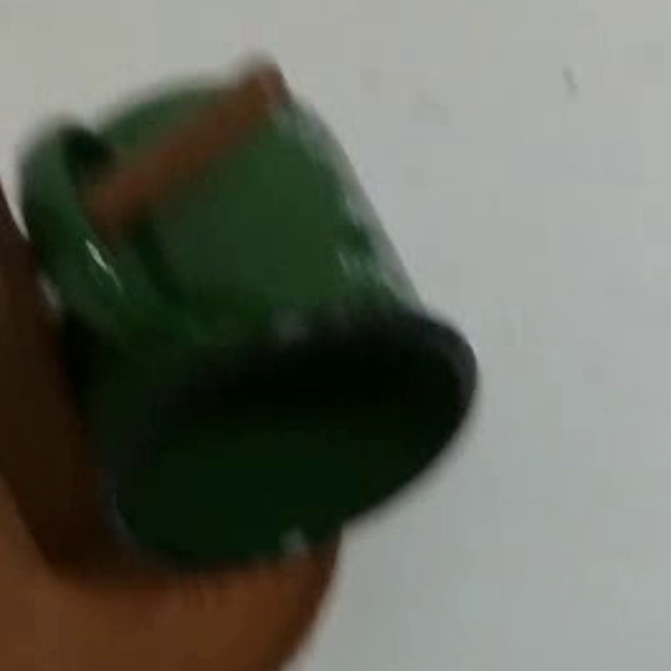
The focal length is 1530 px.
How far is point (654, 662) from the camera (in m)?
0.430
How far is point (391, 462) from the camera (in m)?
0.389
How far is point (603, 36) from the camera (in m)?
0.507
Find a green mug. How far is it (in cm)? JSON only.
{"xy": [211, 365], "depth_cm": 30.9}
